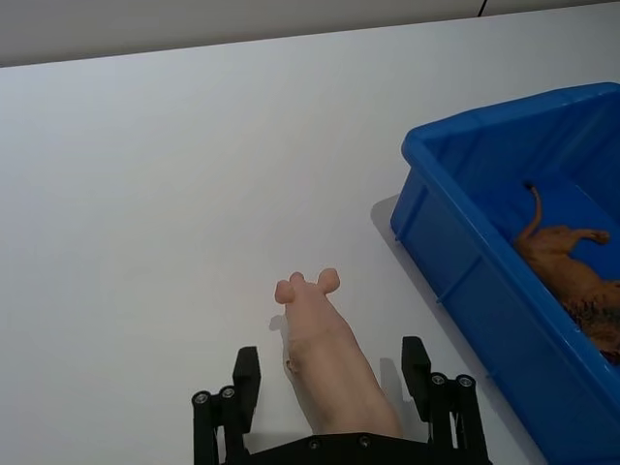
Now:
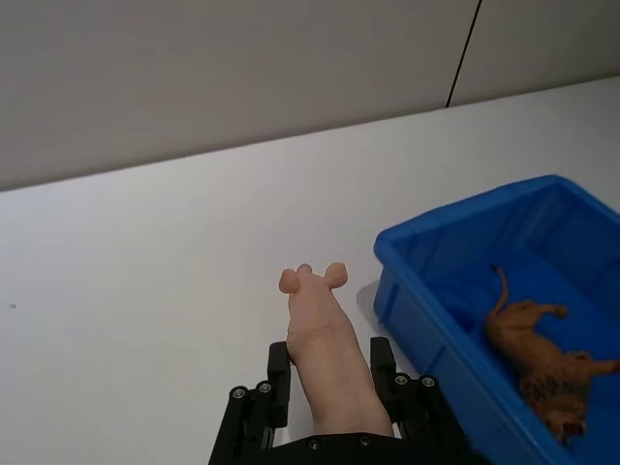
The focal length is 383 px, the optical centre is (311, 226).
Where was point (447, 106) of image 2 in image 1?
[479, 14]
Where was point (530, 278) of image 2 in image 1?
[564, 203]
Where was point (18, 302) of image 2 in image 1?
out of view
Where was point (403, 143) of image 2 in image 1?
[429, 52]
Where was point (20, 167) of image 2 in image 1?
out of view
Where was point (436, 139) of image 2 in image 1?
[466, 51]
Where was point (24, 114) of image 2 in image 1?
out of view
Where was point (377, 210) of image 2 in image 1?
[397, 122]
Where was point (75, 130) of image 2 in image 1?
out of view
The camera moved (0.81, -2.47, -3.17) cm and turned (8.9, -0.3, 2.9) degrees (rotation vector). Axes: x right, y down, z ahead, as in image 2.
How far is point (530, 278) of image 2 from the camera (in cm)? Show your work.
In image 1: (564, 203)
Lens distortion: small
Without the rotation = (564, 203) rotated by (-8.9, 0.3, -2.9) degrees = (567, 250)
Disparity in x = 567 − 530 = 37 px
Pixels from centre = 567 − 311 = 256 px
Depth = (focal length × move right − pixels from centre × move ahead) ÷ disparity = (383 × 0.81 − 256 × (-3.17)) ÷ 37 = (310.23 − (-811.52)) ÷ 37 = 1121.75 ÷ 37 = 30.3 cm
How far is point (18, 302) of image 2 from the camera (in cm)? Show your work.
In image 1: out of view, so can't triangulate
Depth ≈ 26.0 cm
